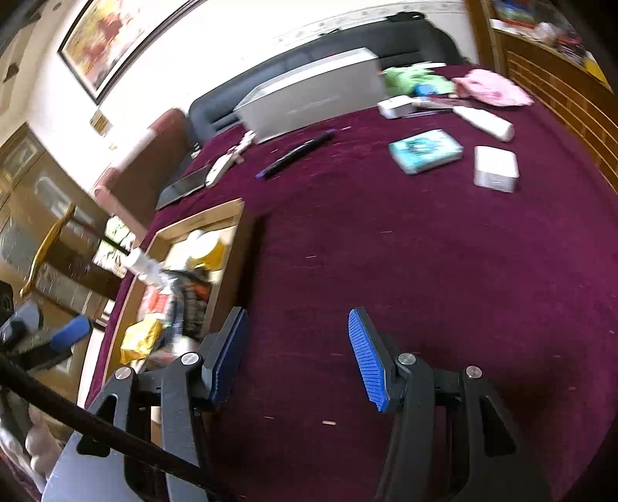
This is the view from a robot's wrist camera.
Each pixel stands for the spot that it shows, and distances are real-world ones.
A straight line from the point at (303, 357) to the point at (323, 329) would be 2.9 centimeters long.
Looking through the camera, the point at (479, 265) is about 15.7 centimeters away.
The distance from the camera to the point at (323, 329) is 19.3 centimeters.
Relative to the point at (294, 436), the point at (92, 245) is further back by 198.1 centimeters.
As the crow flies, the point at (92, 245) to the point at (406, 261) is 326.0 centimeters.
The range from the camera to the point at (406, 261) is 19.2 centimeters.
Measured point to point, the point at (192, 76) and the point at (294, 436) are 198.4 centimeters apart.
